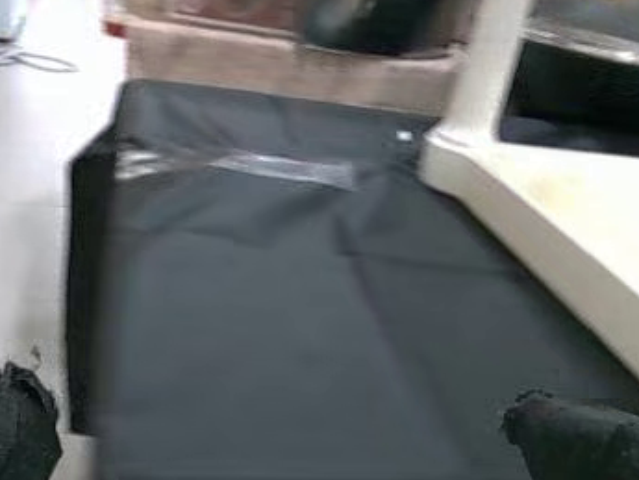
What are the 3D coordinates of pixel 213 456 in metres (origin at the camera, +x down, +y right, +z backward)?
(0.083, -0.040, -0.281)

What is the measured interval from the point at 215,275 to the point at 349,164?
0.250m

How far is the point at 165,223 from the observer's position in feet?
1.532

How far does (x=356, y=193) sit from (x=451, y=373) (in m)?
0.234

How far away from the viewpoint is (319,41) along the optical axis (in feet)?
3.637

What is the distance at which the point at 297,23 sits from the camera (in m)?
1.103

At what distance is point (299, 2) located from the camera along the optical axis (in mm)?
1099

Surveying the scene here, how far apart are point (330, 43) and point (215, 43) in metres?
0.164

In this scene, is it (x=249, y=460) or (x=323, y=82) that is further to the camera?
(x=323, y=82)

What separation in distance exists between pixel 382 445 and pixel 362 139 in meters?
0.447

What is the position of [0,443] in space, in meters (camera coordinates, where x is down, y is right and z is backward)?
(0.023, -0.036, -0.081)

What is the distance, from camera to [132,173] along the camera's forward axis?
0.533m

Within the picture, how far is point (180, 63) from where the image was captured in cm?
107.7

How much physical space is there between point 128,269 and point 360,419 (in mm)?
158

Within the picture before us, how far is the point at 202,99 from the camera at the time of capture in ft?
2.456

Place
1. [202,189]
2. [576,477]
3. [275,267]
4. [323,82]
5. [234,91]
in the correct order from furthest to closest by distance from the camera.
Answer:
1. [323,82]
2. [234,91]
3. [202,189]
4. [275,267]
5. [576,477]

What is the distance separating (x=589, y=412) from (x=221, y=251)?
0.365 m

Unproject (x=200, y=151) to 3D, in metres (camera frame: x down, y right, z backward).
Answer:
(-0.070, -0.095, -0.601)

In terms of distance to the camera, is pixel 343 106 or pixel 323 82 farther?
pixel 323 82

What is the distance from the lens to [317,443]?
11.87 inches

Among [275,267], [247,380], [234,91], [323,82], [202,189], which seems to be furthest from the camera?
[323,82]

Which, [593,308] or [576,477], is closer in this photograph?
[576,477]

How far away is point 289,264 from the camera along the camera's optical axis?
17.67 inches
